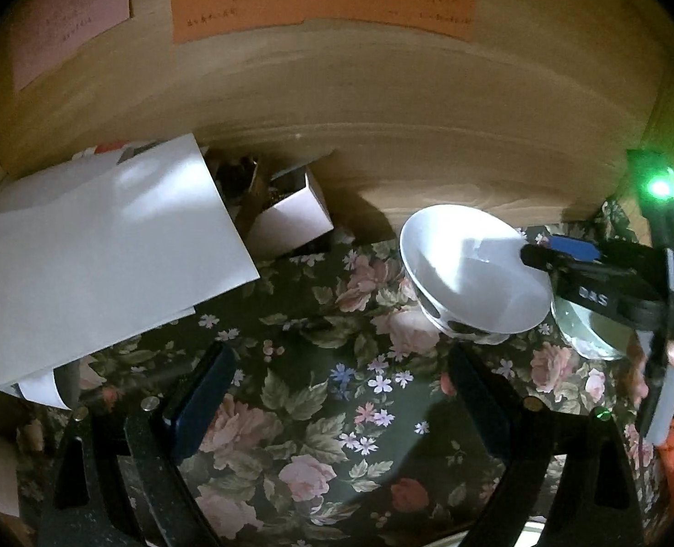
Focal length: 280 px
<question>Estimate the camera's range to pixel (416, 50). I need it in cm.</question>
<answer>13.7 cm</answer>
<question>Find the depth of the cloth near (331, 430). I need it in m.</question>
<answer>0.164 m</answer>
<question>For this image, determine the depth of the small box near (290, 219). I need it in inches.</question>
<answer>6.3 in</answer>
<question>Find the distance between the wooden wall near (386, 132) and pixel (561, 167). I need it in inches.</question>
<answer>8.2 in</answer>
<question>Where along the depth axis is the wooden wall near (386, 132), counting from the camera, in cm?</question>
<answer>19.0 cm</answer>
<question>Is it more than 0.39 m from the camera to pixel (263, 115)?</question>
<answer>no</answer>
